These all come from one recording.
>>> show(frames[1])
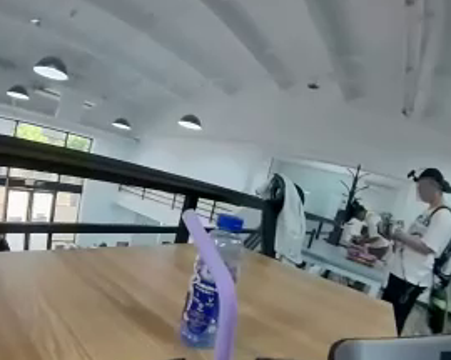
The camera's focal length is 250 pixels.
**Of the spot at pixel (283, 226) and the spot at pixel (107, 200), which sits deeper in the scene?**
The spot at pixel (107, 200).

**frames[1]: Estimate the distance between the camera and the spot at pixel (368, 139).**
4.77 m.

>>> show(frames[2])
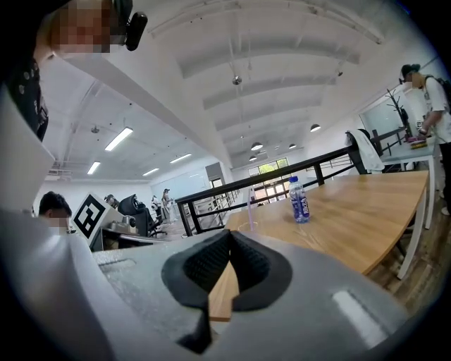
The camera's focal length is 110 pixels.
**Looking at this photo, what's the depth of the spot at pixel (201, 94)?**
2.69 m.

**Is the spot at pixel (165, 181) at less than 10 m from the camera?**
Yes.

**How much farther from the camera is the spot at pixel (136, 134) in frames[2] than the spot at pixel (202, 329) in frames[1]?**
2.69 m.

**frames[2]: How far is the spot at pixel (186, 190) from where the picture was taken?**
5.28 m.

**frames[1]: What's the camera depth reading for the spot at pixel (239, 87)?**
6.14 m.

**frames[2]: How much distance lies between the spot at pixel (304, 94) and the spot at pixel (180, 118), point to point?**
4.99 m.

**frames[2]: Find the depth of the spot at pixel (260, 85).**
2.80 m.

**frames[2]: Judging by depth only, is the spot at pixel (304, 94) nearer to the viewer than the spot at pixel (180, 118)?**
No.

